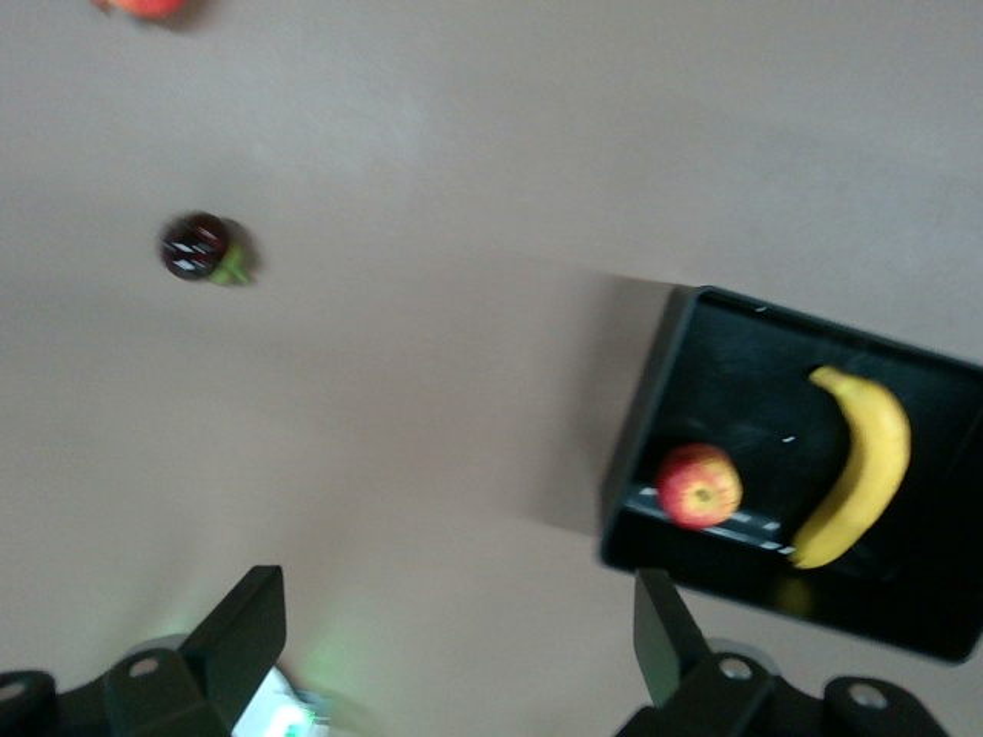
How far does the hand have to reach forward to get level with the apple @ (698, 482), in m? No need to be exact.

0.33 m

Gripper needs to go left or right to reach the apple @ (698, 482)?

right

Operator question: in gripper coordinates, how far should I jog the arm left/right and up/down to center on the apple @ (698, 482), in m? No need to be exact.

0.18 m right, 0.06 m down

